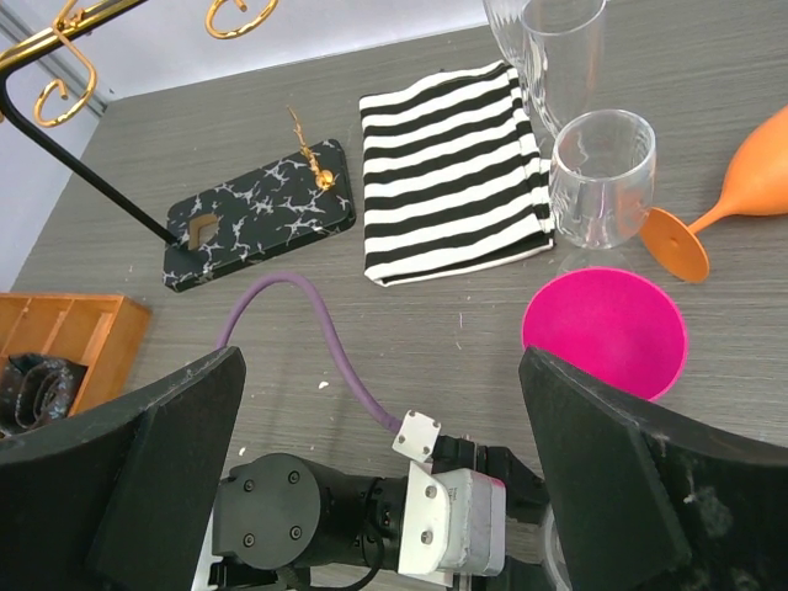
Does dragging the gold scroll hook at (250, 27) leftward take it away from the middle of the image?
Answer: yes
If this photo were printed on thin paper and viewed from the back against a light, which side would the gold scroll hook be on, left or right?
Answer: right
